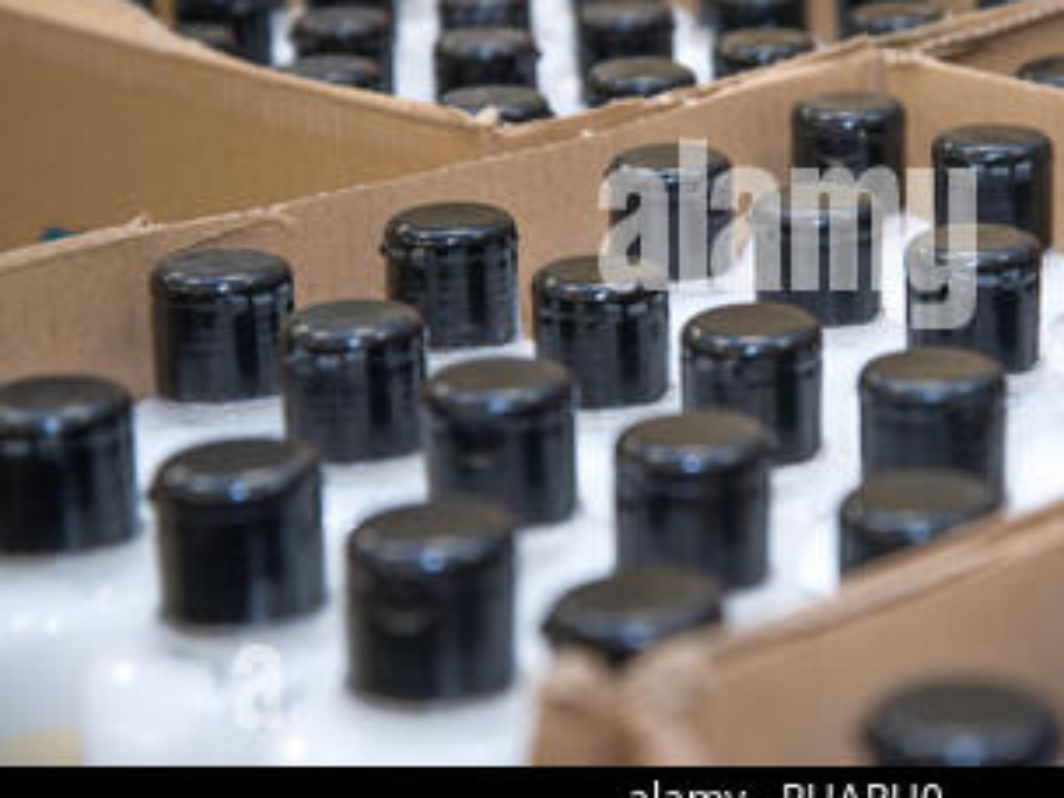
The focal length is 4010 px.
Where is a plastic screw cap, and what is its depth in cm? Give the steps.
Location: (964, 726)
Endpoints: (866, 726), (1058, 726)
Span in pixels = 1058 - 866 = 192 px
Real span ~ 2.9 cm
Distance from the camera = focal length * real span / span in pixels = 4010 * 2.9 / 192 = 60.6 cm
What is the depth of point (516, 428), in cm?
70.8
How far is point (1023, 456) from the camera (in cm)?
75.0
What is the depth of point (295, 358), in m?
0.744
